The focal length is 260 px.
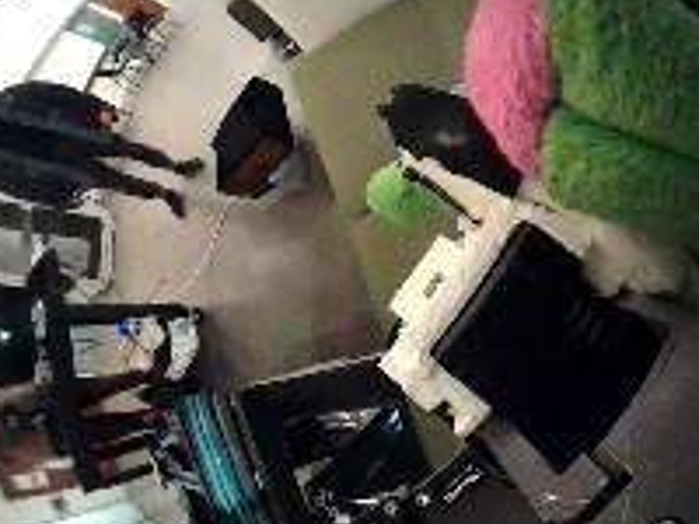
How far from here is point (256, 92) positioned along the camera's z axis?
1.031 metres

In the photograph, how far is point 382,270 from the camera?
518 millimetres

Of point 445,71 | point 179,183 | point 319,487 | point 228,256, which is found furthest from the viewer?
point 179,183

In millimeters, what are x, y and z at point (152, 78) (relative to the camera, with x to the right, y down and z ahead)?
(-3020, -3003, 2967)

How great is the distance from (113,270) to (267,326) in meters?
2.762

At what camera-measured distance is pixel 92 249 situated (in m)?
2.268

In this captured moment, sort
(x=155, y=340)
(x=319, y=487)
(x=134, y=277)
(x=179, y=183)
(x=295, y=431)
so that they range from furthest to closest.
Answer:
(x=134, y=277) → (x=179, y=183) → (x=155, y=340) → (x=295, y=431) → (x=319, y=487)

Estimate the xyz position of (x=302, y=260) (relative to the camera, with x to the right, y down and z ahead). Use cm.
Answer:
(-21.2, -1.0, 117.3)

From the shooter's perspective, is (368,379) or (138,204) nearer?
(368,379)

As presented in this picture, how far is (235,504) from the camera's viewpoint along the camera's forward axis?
0.268m

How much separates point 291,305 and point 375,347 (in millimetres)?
436

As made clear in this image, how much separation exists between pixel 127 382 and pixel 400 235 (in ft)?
6.198

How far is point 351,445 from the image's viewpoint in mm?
386

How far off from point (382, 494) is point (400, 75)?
105.0 centimetres

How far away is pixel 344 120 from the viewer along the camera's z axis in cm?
60.2

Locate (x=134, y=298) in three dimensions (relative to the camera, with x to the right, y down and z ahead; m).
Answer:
(-2.080, 0.315, 2.055)

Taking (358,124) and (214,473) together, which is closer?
(214,473)

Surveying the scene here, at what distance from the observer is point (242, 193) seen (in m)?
1.101

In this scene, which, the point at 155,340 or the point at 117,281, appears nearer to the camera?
the point at 155,340

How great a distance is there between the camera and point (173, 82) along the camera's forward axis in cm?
237.6

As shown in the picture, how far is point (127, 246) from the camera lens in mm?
2276

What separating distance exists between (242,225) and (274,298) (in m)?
0.473

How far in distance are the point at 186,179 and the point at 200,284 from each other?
2.827 feet
